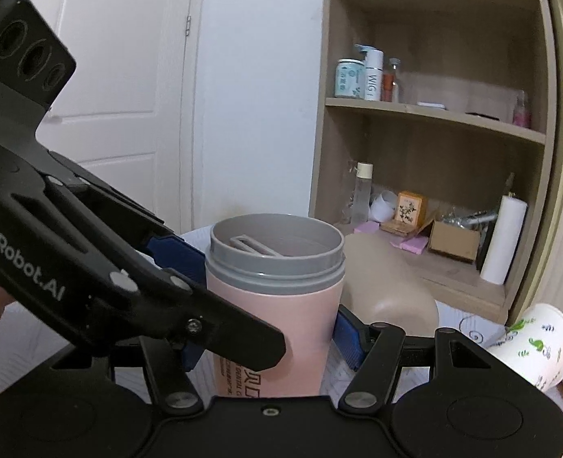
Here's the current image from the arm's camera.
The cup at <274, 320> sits 102 millimeters from the camera.
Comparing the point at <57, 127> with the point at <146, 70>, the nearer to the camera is the point at <57, 127>.
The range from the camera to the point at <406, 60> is 706 millimeters.
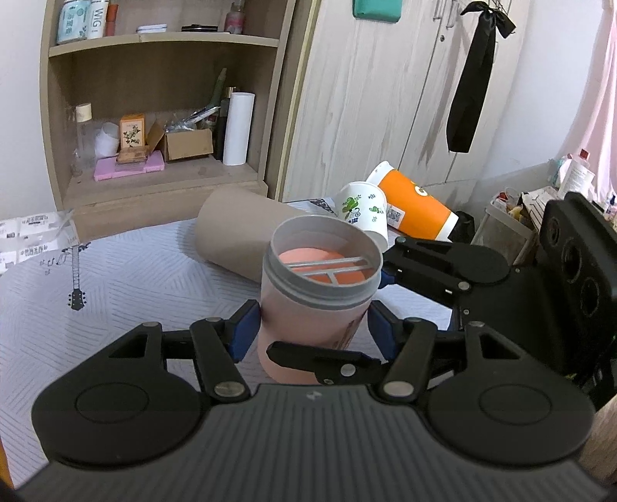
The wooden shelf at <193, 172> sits 604 millimeters from the camera.
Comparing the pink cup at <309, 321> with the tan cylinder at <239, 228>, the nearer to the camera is the pink cup.
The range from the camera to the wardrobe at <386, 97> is 635 millimeters.
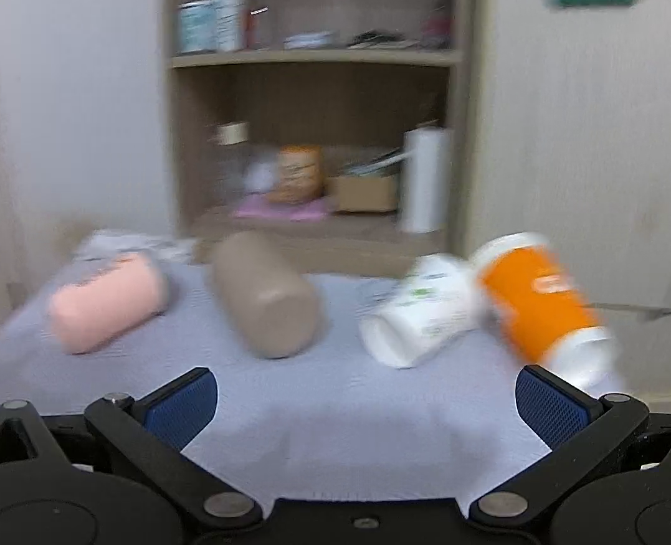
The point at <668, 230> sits 593 millimeters from the camera.
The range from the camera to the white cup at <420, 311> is 347 millimeters.
